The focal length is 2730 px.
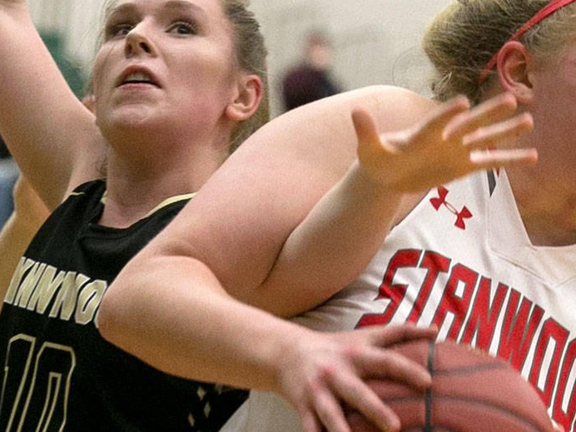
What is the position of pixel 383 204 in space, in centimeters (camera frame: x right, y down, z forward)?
(12, -1, 347)

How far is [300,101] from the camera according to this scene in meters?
20.0

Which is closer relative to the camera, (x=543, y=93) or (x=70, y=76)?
(x=543, y=93)

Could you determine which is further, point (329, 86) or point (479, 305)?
point (329, 86)

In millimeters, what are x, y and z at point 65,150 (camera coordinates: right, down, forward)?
(-439, -130, 5387)

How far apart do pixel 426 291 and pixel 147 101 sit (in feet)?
3.39

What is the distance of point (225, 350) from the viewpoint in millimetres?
3321

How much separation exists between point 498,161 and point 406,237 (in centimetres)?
69

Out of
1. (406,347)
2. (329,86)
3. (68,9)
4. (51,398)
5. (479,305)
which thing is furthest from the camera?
(68,9)

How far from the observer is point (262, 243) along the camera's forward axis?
371 centimetres

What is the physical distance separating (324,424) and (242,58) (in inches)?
84.5

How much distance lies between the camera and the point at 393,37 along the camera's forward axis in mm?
32277

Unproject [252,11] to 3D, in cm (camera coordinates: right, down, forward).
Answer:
(-7, -41, 547)

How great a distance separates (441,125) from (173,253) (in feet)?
1.87

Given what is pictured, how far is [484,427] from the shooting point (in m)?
3.29

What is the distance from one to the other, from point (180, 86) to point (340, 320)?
1.09 m

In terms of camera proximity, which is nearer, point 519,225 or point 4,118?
point 519,225

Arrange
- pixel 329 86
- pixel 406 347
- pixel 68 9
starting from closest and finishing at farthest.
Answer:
1. pixel 406 347
2. pixel 329 86
3. pixel 68 9

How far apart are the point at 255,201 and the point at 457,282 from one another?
1.30ft

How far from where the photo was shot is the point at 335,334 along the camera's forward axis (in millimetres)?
3244

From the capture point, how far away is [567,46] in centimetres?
409

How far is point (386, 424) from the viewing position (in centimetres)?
311

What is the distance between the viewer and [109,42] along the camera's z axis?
16.7ft
